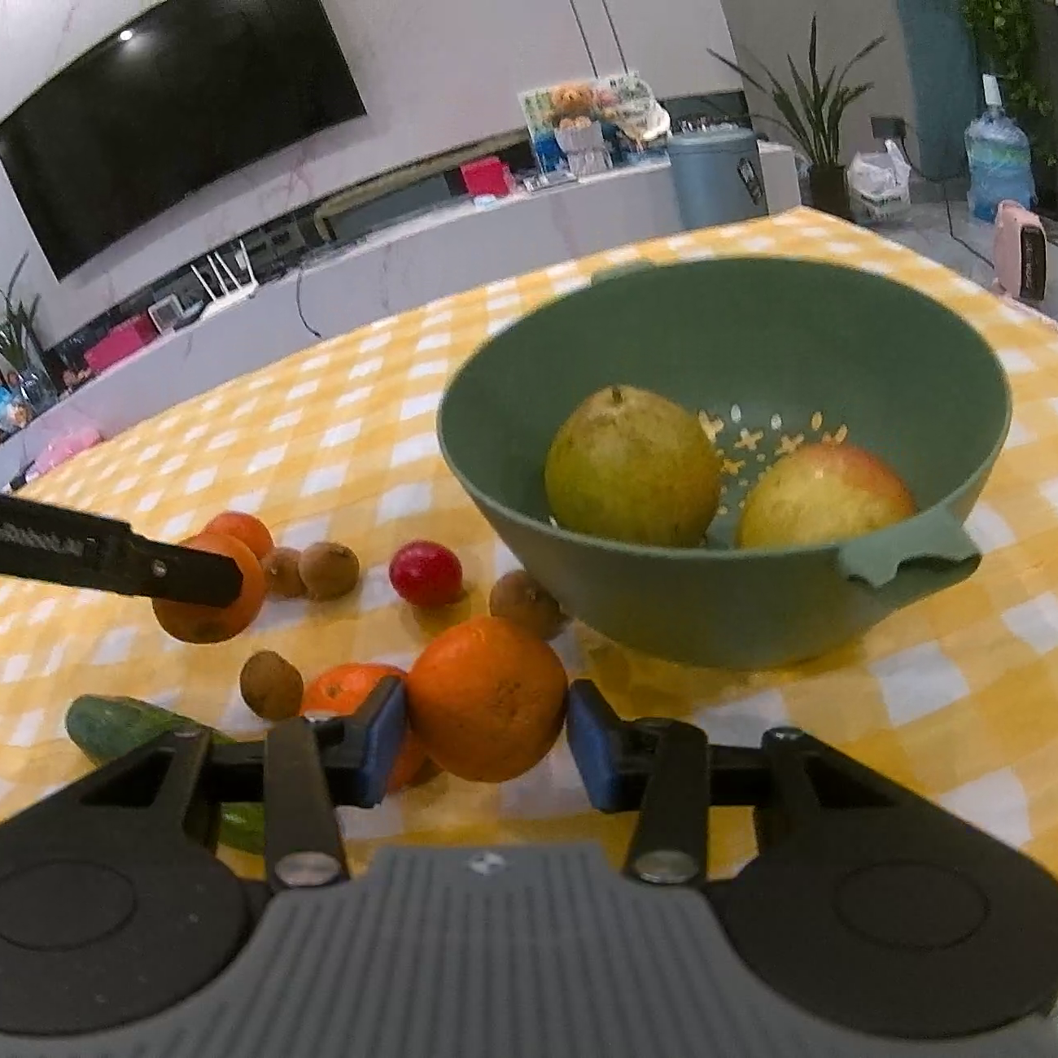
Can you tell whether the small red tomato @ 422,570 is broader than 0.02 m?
Yes
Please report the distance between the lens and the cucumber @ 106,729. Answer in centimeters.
Approximately 21.0 cm
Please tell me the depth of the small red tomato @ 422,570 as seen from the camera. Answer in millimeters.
Approximately 247 mm
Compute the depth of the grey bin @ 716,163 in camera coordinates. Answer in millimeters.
Approximately 1238 mm
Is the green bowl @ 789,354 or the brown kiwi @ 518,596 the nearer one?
The brown kiwi
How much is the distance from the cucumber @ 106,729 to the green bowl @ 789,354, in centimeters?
Approximately 34.5 cm
